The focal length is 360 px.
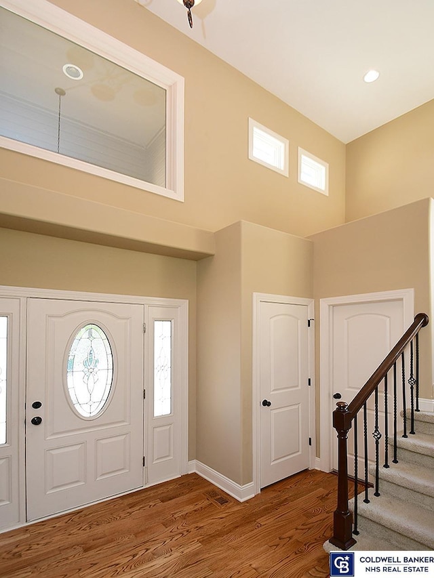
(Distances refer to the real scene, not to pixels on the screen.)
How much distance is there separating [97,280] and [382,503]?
3059 mm

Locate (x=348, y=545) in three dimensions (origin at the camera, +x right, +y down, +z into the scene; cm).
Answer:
(93, 183, 253)

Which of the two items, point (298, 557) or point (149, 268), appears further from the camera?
point (149, 268)

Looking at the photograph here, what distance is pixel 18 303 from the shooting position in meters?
3.03

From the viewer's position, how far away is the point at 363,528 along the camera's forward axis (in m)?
2.65

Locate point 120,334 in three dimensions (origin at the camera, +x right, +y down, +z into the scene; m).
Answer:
(-0.98, 0.46, 3.60)

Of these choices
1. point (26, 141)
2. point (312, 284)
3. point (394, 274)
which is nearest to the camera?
point (26, 141)

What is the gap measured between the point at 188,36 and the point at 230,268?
9.12 feet

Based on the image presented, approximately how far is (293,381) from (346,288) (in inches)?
48.5

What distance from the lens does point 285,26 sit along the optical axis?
3.97 m

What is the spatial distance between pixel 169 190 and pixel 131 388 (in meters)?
2.14

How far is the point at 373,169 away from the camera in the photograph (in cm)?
560

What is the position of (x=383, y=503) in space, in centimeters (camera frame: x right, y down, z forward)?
(125, 162, 267)

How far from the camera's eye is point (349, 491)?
3521 millimetres

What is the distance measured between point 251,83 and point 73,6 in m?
2.29

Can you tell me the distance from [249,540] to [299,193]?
168 inches

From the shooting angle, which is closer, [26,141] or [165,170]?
[26,141]

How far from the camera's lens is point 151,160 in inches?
154

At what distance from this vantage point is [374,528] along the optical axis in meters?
2.59

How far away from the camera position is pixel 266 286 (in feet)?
12.6

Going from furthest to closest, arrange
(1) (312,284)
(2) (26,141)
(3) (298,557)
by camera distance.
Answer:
1. (1) (312,284)
2. (2) (26,141)
3. (3) (298,557)

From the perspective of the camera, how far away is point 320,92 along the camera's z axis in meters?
4.98

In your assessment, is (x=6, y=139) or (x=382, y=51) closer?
(x=6, y=139)
